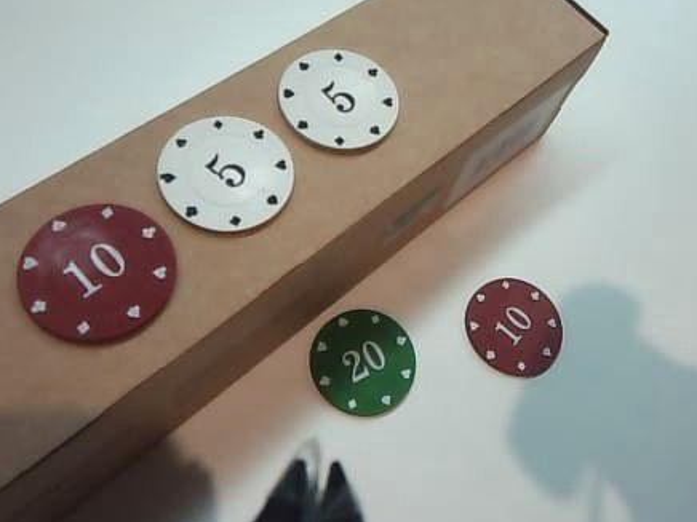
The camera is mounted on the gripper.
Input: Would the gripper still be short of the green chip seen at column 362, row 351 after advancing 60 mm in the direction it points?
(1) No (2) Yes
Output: (2) Yes
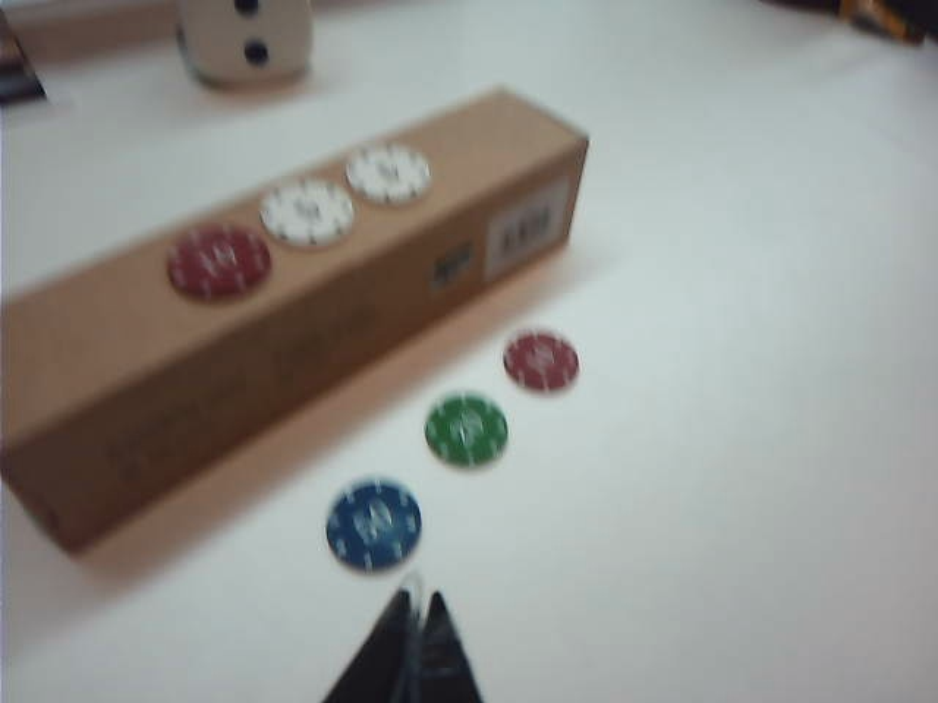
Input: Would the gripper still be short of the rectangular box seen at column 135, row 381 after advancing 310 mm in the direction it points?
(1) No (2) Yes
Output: (1) No
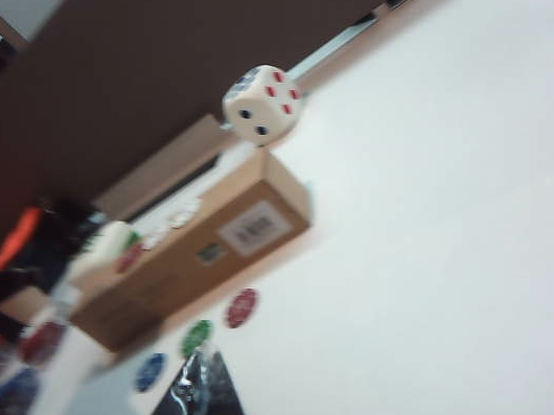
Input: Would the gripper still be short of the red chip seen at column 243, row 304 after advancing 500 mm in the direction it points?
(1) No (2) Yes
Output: (1) No
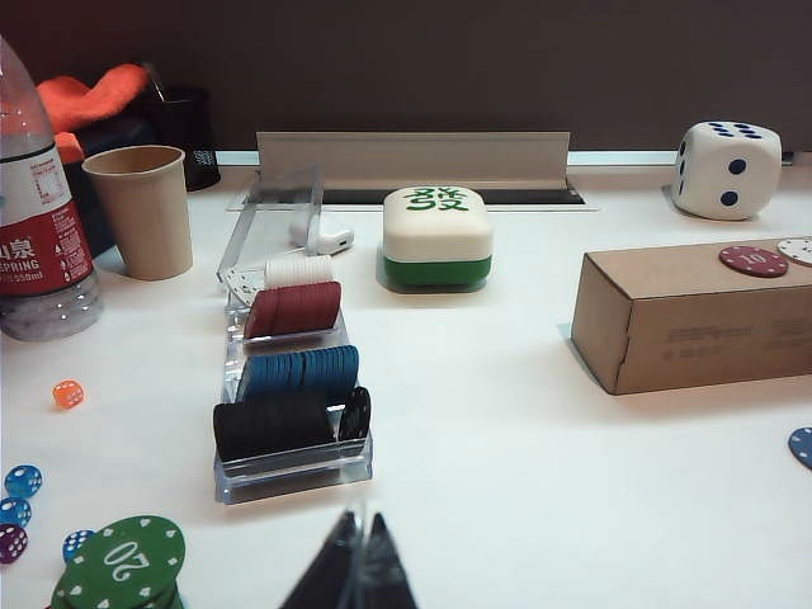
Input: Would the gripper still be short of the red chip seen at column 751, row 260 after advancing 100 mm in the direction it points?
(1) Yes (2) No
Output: (1) Yes
